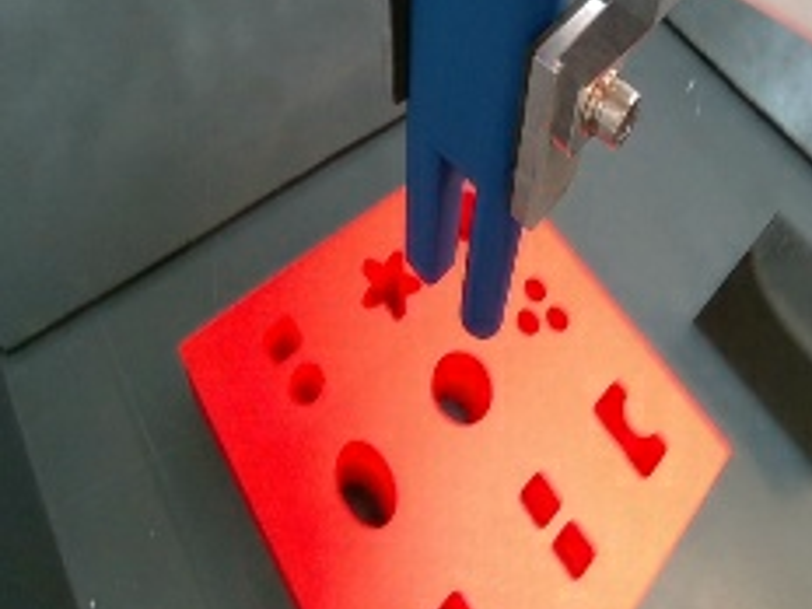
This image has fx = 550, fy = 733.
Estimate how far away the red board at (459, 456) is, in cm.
30.0
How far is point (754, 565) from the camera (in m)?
0.349
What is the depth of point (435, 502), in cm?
28.4
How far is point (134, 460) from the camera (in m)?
0.315
